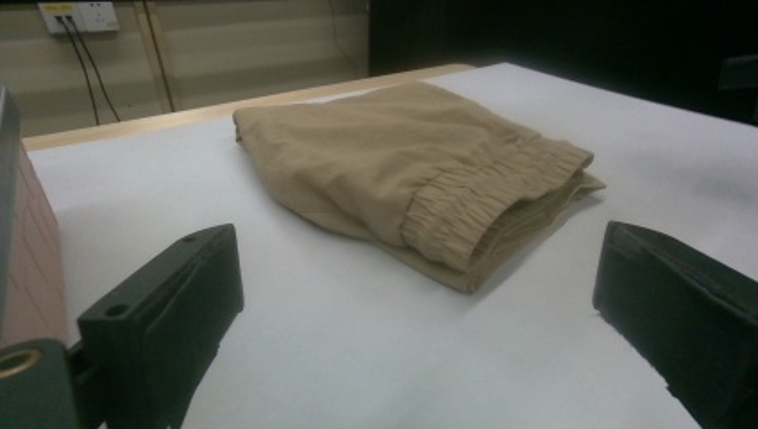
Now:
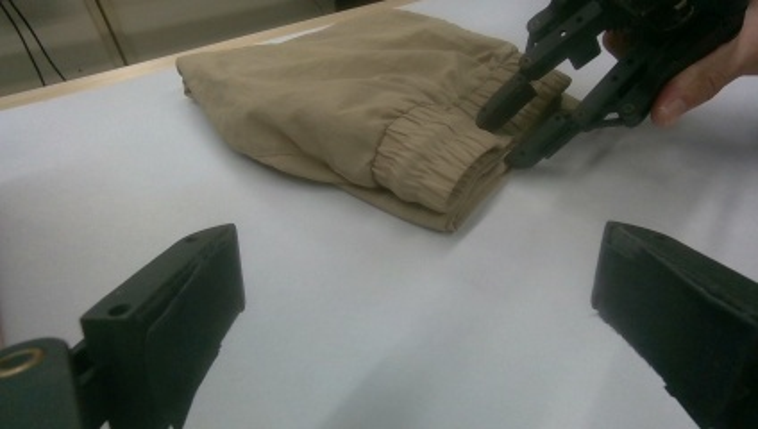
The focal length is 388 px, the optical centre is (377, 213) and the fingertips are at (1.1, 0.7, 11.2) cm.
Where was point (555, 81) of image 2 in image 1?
[576, 156]
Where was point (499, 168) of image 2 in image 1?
[520, 237]
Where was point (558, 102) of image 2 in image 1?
[579, 177]
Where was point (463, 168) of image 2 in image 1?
[483, 231]
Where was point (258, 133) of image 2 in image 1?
[302, 186]
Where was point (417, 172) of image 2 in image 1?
[440, 235]
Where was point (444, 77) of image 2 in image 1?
[476, 147]
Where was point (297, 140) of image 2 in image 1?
[337, 196]
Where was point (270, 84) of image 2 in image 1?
[316, 142]
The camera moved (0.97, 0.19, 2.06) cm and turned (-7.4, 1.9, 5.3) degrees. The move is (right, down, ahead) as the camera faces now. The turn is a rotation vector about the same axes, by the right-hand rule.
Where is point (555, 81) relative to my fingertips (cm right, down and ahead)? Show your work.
In image 1: (576, 156)
Lens distortion: small, but the parallax is too slight for a reliable depth
Estimated depth ≈ 26.1 cm
Right of the camera ≈ 12.1 cm
Down from the camera ≈ -9.0 cm
From the fingertips = (right, down, depth) − fingertips = (12.1, -9.0, 26.1) − (1.1, 0.7, 11.2) = (11.0, -9.7, 14.9) cm
Between the fingers? no
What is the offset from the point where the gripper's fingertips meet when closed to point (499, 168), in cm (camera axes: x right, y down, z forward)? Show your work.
In image 1: (520, 237)
Lens distortion: small
Corrected for the turn = (520, 237) rotated by (7.4, -1.9, -5.3) degrees = (505, 174)
Parallax in x = 505 − 499 = 6 px, too small to triangulate
Estimated depth ≈ 23.1 cm
Right of the camera = (x − centre x) × depth / focal length = (499 − 377) × 23.1 / 388 = 7.3 cm
Down from the camera = (y − centre y) × depth / focal length = (168 − 213) × 23.1 / 388 = -2.7 cm
From the fingertips = (right, down, depth) − fingertips = (7.3, -2.7, 23.1) − (1.1, 0.7, 11.2) = (6.2, -3.4, 11.9) cm
Between the fingers? no
